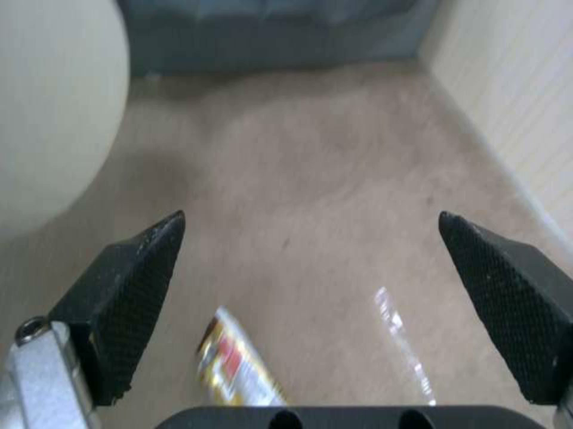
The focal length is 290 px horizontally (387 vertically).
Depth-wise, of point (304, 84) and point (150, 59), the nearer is point (150, 59).
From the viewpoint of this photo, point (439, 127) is 711 mm away.
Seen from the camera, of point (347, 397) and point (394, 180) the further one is point (394, 180).
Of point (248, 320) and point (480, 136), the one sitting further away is point (480, 136).
